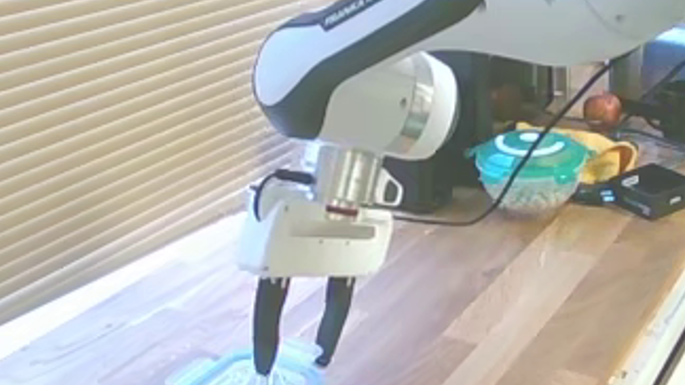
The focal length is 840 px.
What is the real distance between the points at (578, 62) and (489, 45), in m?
0.063
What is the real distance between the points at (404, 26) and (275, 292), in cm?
31.0
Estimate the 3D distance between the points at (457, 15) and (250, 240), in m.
0.299
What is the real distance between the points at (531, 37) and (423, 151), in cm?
20.4
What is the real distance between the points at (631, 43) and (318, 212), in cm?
35.3
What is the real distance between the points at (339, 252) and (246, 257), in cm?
11.4
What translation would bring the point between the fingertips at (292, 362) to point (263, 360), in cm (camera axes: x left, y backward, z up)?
2.1, 4.3, 0.9
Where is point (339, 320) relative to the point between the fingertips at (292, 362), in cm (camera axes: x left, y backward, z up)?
-4.3, -3.0, 3.9
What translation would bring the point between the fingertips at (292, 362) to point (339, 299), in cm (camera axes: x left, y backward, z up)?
-4.4, -2.3, 6.2
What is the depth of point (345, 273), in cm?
85.6
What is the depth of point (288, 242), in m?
0.757
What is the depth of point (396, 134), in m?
0.700
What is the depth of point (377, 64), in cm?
60.1
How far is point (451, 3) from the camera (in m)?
0.541
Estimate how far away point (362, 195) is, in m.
0.793
